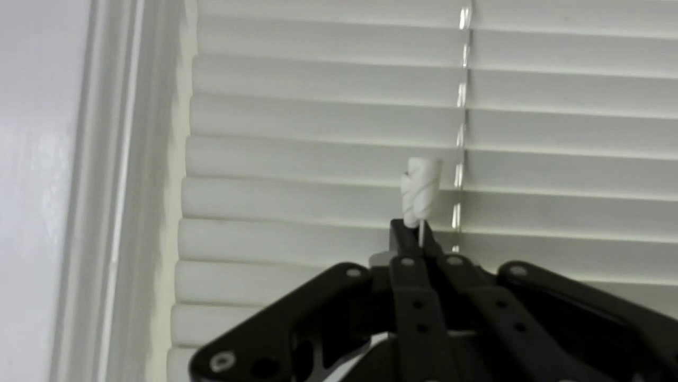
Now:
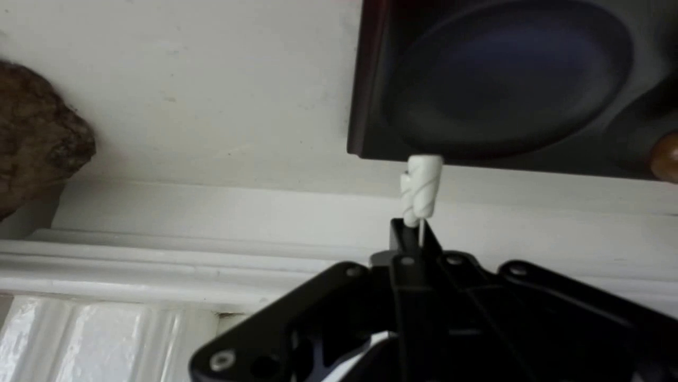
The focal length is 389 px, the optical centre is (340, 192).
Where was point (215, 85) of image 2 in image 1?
out of view
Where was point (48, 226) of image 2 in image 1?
out of view
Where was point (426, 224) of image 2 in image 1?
on the gripper
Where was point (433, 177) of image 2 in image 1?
moved
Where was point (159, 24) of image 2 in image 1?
out of view
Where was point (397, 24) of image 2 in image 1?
out of view
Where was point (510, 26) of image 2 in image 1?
out of view
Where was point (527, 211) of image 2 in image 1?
out of view
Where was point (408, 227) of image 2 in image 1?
on the gripper
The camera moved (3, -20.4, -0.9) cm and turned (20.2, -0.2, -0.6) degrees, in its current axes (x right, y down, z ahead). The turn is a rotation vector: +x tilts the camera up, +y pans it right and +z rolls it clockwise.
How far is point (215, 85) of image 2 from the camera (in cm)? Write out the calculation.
Same point in image 1: out of view, so can't triangulate
Depth ≈ 17.1 cm
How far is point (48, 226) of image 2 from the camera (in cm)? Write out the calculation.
Same point in image 1: out of view, so can't triangulate
Depth ≈ 25.3 cm
